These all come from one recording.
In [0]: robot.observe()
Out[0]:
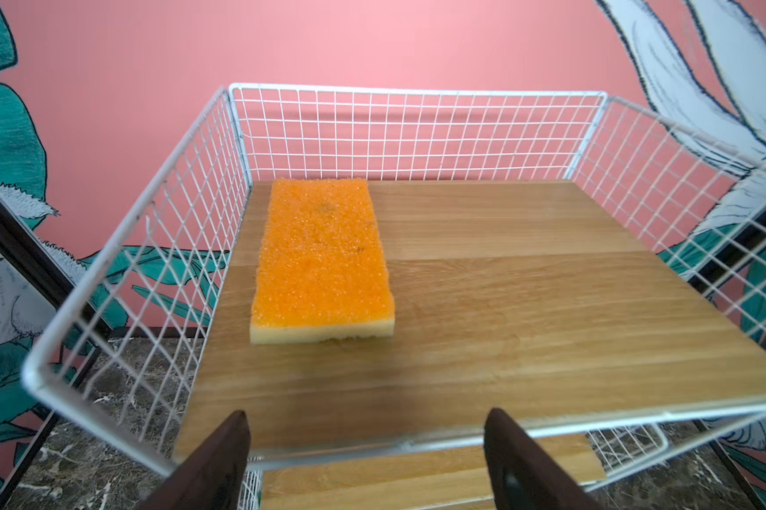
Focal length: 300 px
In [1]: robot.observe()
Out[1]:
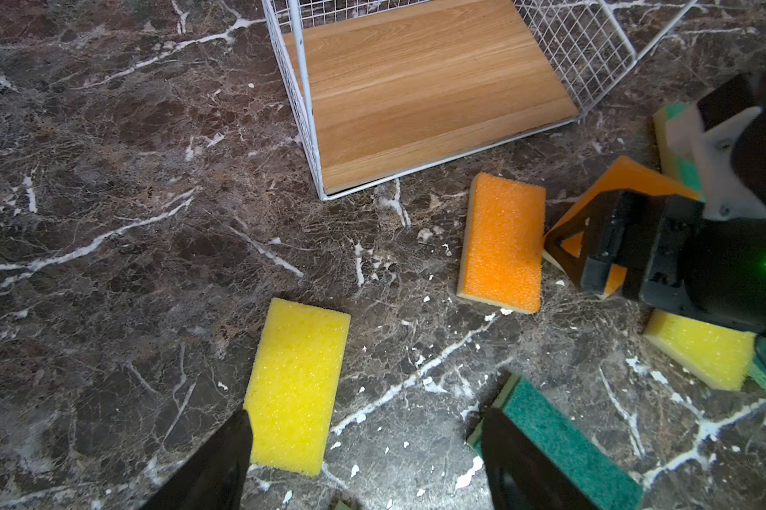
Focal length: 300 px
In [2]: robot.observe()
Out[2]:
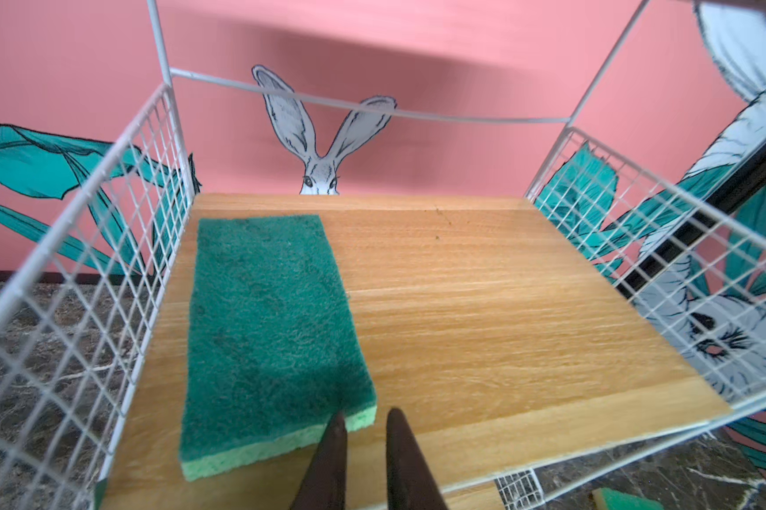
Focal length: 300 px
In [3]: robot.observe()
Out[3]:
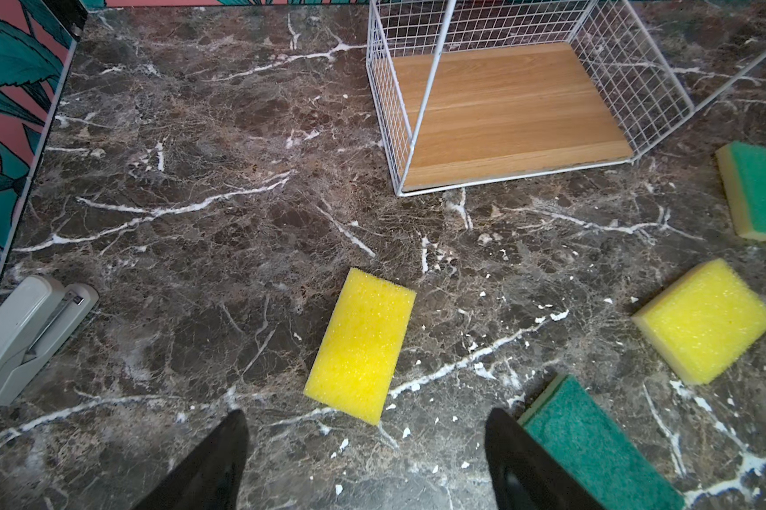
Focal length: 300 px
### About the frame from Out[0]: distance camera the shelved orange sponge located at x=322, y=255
16.0 cm or so.

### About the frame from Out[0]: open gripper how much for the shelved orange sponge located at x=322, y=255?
Roughly 6.6 cm.

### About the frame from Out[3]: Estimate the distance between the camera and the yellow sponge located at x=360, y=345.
Roughly 26.7 cm.

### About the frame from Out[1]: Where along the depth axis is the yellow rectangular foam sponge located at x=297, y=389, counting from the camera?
Approximately 23.5 cm.

